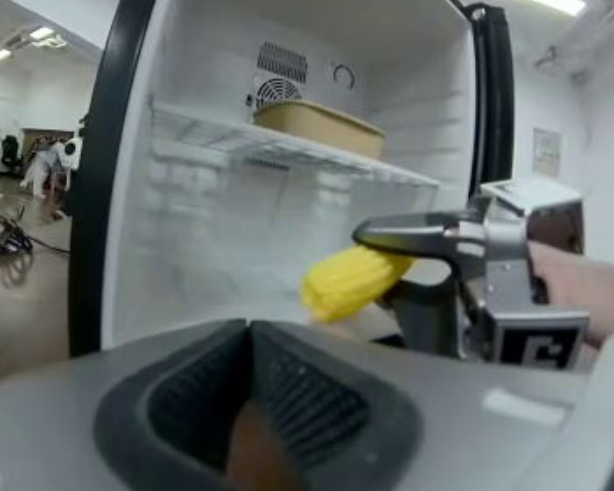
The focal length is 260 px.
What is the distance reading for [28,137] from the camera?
2.664 metres

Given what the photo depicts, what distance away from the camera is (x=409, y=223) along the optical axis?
9.11 inches

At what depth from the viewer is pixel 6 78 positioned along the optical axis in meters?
2.093

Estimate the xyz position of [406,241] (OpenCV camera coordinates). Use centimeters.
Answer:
(8.4, -0.2, 22.9)

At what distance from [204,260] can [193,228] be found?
5.1 cm

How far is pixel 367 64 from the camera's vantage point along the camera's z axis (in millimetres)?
454

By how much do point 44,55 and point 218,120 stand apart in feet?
18.508

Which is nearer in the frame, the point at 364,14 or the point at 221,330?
the point at 221,330

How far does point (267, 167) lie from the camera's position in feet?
1.314

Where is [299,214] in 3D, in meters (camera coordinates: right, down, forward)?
(-0.012, -0.052, 0.451)

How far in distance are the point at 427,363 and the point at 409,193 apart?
37.1cm

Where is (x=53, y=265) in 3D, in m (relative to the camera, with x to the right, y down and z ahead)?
(-0.434, 0.058, 0.338)

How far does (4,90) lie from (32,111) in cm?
80.5

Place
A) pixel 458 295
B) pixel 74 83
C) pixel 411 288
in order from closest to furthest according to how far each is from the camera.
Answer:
pixel 458 295 < pixel 411 288 < pixel 74 83

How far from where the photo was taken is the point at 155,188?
313 millimetres

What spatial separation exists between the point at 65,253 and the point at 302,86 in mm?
571

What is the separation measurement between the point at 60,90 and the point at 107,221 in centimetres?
531.3

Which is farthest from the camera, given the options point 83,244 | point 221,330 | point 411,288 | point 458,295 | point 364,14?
point 364,14

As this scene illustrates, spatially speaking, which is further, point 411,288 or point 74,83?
point 74,83

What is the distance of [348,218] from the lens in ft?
1.663

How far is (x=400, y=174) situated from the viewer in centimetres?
32.9

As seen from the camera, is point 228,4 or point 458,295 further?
point 228,4

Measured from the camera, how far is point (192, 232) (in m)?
0.357
